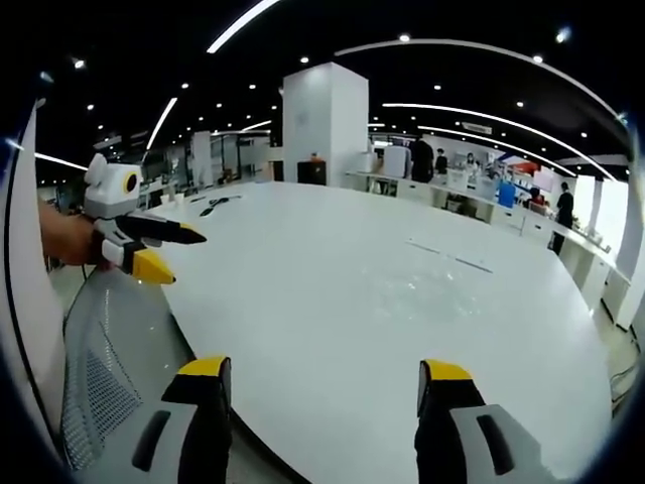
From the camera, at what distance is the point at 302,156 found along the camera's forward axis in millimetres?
2924

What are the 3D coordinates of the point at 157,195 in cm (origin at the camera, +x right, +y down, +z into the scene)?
(-400.7, -156.2, 381.5)

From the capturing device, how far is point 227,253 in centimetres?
51.3

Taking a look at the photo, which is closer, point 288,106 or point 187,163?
point 288,106

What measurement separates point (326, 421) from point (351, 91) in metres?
3.60

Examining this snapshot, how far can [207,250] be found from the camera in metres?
0.53

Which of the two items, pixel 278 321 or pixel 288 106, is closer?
pixel 278 321

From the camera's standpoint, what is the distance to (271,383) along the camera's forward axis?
21.6cm

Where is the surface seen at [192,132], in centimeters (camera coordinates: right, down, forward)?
(-373.7, -364.2, 443.4)

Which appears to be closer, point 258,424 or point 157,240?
point 258,424

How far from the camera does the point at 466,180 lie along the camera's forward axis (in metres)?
1.84

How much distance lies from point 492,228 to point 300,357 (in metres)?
1.03

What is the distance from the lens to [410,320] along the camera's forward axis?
0.31 meters

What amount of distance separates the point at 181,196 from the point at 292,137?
2.47 meters

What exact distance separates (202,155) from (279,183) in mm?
4935

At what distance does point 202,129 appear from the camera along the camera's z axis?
4.65 m

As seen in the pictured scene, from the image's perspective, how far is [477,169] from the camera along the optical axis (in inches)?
169.36

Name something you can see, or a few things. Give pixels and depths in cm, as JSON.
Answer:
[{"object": "faint sheen", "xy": [403, 294], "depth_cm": 37.0}]
